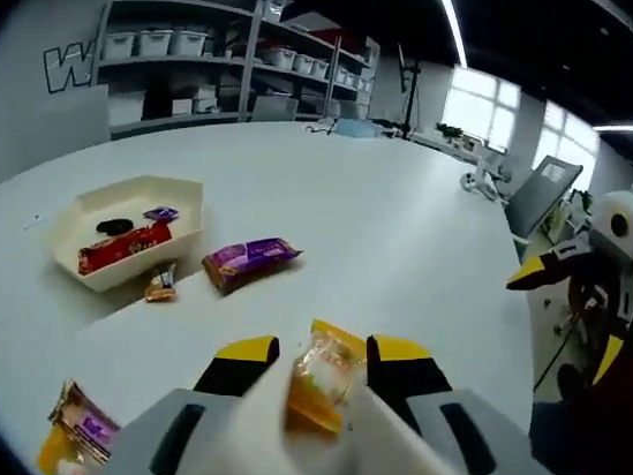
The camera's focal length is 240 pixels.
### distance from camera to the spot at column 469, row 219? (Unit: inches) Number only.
16

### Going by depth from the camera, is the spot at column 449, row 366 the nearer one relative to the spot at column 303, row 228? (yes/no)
yes

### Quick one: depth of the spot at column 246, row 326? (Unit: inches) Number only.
6

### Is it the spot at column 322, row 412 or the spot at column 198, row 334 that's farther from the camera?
spot at column 198, row 334

